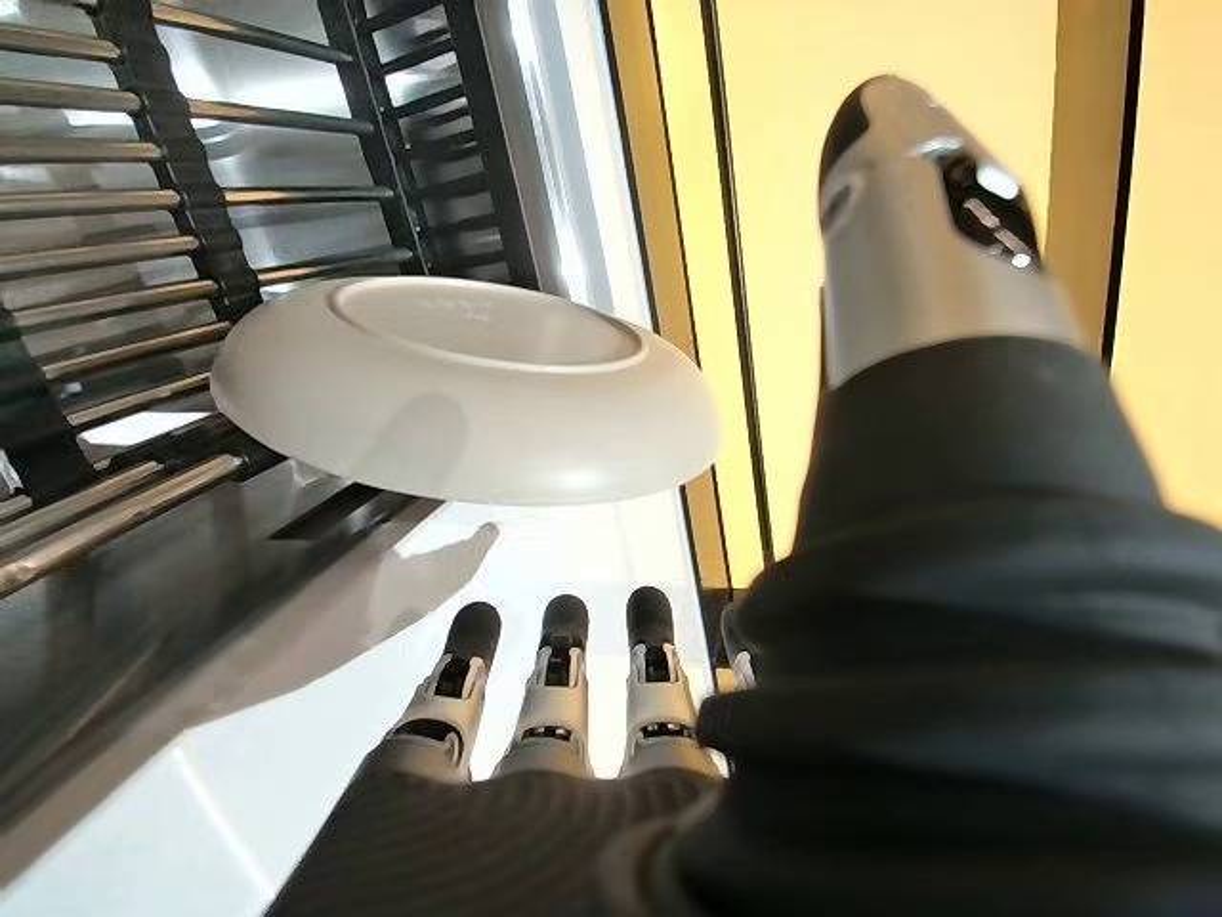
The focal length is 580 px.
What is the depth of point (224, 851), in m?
0.128
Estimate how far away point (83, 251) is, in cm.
18.6
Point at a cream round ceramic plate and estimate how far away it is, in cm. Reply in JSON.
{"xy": [430, 386], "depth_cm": 16.5}
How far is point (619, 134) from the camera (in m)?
0.380
